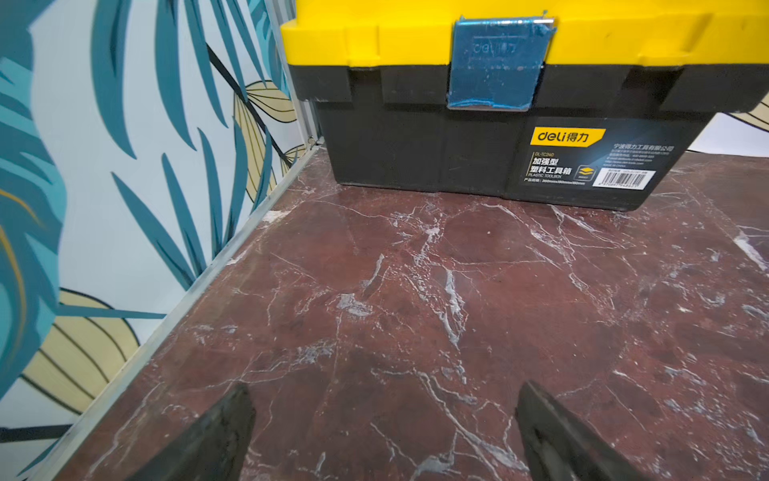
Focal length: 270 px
**In the end effector frame, what up/down move lines me up with the toolbox located at x=416, y=146? Spell it out.**
Four centimetres up

**Tell me if the toolbox located at x=416, y=146 is further right than the fingers.**
Yes

**Approach-axis distance from fingertips to the toolbox located at x=416, y=146, please. Spell it out.**
Twenty-two centimetres

